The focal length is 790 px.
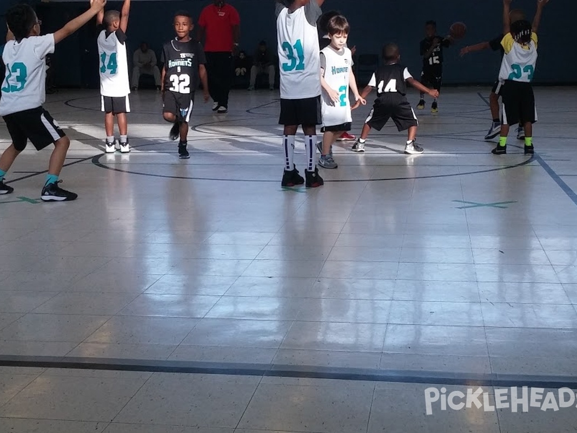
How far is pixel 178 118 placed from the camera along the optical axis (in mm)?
8774

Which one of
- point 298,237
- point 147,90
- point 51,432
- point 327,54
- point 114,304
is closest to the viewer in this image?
point 51,432

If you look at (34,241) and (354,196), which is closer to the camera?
(34,241)

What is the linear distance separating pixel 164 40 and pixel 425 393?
22.0m

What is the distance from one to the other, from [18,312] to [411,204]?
10.8ft

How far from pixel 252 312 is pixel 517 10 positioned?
6.46 metres

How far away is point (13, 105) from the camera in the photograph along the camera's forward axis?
21.0 feet

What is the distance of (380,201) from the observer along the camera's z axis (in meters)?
6.28

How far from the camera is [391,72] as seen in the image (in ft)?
28.6

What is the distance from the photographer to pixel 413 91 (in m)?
20.8

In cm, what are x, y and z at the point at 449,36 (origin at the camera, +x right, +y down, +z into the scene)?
(258, -288, 1269)

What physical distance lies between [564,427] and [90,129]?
10636 mm

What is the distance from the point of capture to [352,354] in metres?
3.14

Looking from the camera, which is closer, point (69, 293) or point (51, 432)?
point (51, 432)

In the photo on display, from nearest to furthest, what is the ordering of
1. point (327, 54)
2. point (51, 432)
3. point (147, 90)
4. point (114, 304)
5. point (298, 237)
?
point (51, 432)
point (114, 304)
point (298, 237)
point (327, 54)
point (147, 90)

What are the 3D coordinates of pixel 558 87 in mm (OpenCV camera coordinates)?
(7373, -3524, 21640)

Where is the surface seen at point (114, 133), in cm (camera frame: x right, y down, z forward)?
(-246, -117, 1124)

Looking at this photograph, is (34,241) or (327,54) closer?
(34,241)

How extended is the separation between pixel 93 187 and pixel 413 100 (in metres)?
11.7

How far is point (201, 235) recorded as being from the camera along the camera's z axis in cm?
526

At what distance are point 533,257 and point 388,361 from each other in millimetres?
1823

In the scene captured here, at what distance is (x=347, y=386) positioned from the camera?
285 cm

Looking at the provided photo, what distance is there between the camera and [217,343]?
329 centimetres
